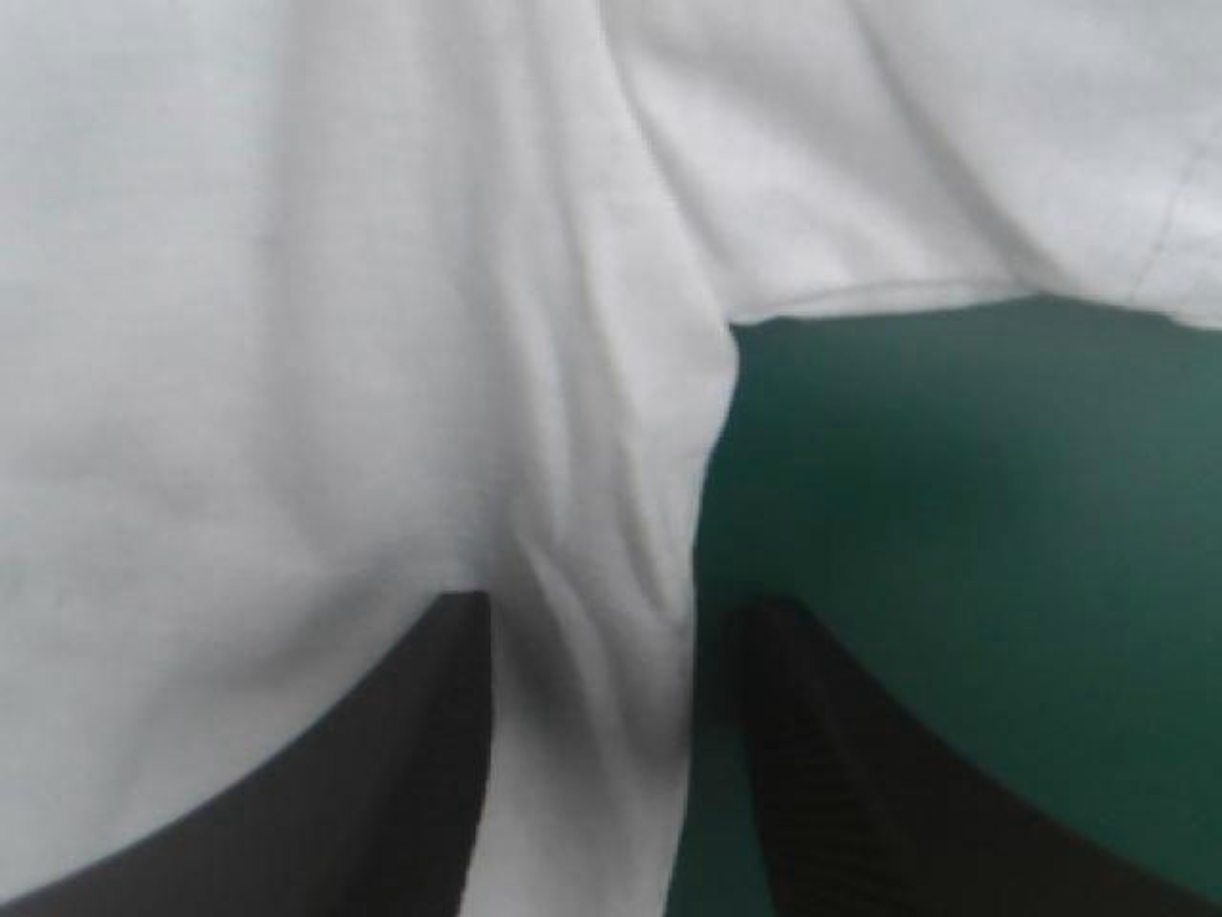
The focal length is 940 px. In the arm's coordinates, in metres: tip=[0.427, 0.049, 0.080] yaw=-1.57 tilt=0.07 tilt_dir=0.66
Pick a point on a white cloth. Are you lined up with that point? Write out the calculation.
White cloth: pixel (375, 281)
Going straight down, the gripper lands at: (618, 662)
Gap right in the image ≈ -0.028 m
Gap up in the image ≈ 0.049 m
Image right, in the arm's axes = (cos(yaw), sin(yaw)) = (cos(-1.57), sin(-1.57)) = (0.001, -1.000)
Image up, in the arm's axes = (-sin(yaw), cos(yaw)) = (1.000, 0.001)
Move = gap right × image right + gap up × image up = -0.028 × (0.001, -1.000) + 0.049 × (1.000, 0.001) = (0.049, 0.028) m
Goal = tip + move = (0.427, 0.049) + (0.049, 0.028) = (0.476, 0.077) m
Length of the move = √(0.049² + 0.028²) = 0.056 m
Lined up (within 0.02 m)? 0.056 ≥ 0.02, so no
